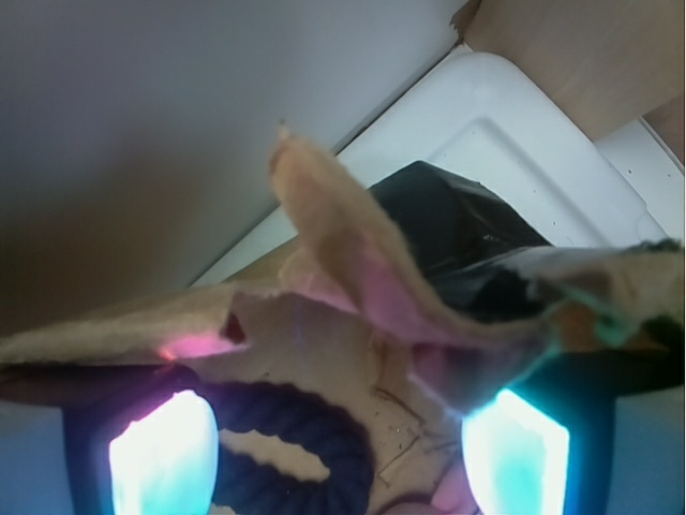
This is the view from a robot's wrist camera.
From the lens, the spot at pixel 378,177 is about 15.1 cm away.
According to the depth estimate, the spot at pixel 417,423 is 14.3 cm from the camera.
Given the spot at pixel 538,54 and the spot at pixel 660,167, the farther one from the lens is the spot at pixel 660,167.
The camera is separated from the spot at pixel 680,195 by 15.8 cm.
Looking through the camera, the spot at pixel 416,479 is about 14.3 cm away.
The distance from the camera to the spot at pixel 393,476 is 14.4 cm.
